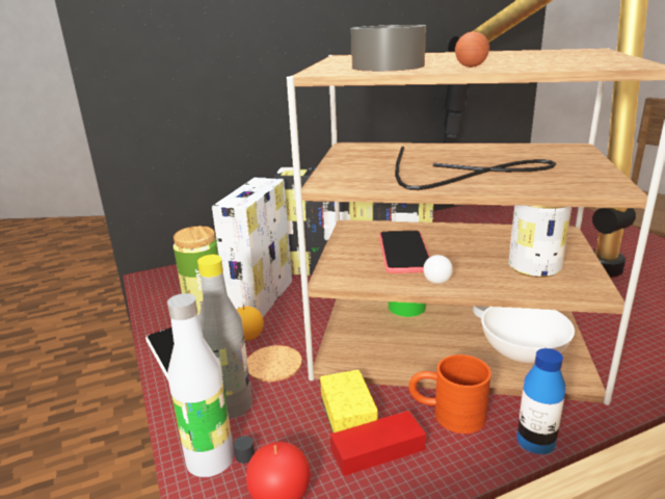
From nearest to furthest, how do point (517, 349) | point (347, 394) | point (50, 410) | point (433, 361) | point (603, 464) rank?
point (603, 464) → point (347, 394) → point (517, 349) → point (433, 361) → point (50, 410)

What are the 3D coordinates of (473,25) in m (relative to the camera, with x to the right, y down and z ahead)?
(0.357, -0.568, 1.354)

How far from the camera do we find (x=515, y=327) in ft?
2.878

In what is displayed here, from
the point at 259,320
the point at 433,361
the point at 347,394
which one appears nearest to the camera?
the point at 347,394

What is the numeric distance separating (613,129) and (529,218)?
0.401m

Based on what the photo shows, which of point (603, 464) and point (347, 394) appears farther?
point (347, 394)

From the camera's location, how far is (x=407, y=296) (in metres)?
0.728

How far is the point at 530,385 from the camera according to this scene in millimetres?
638

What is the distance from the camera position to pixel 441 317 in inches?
36.97

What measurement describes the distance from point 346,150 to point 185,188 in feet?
1.596

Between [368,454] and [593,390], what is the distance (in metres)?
0.345

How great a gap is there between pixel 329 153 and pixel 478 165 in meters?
0.239

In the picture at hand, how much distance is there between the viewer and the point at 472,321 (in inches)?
36.34

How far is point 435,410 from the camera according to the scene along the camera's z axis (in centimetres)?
72.6

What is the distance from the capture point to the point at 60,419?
1821 millimetres

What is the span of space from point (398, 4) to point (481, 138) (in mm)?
444

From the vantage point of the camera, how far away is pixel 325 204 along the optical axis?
105.7 centimetres

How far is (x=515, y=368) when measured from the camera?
31.58 inches

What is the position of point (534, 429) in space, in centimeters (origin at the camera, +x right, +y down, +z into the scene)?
(24.7, 22.0, 65.2)

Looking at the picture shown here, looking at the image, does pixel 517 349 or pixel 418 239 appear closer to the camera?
pixel 517 349

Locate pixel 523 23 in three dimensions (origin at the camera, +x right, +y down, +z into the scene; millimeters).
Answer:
(504, -597, 1410)

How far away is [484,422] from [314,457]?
9.09 inches

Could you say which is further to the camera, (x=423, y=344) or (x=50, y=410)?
(x=50, y=410)
